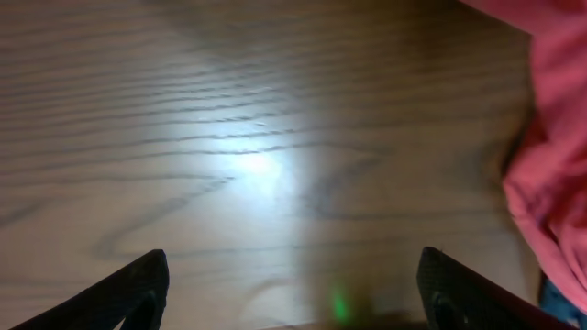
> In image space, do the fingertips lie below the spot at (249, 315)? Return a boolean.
false
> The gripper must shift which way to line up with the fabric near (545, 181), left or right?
right
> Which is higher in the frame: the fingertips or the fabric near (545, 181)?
the fabric near (545, 181)
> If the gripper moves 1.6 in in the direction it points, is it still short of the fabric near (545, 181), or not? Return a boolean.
true
